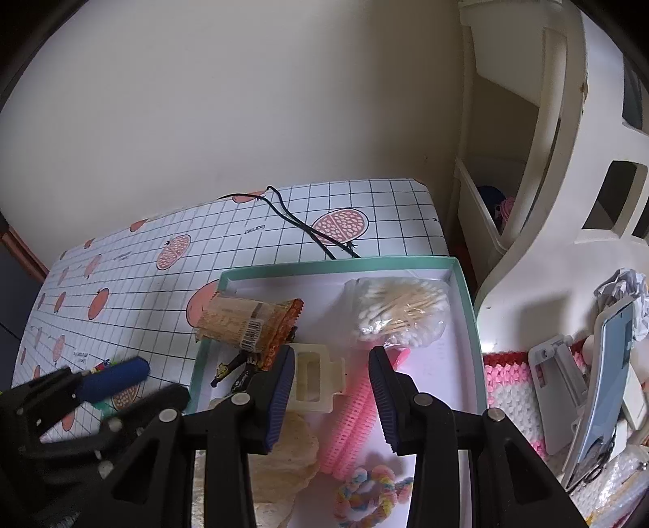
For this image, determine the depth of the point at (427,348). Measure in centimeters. 19.3 centimeters.
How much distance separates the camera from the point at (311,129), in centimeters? 34.7 centimeters.
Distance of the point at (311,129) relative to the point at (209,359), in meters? 0.360 meters.
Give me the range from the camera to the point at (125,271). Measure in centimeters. 34.3 centimeters.
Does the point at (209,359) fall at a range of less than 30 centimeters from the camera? Yes.
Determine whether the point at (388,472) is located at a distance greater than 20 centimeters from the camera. No.
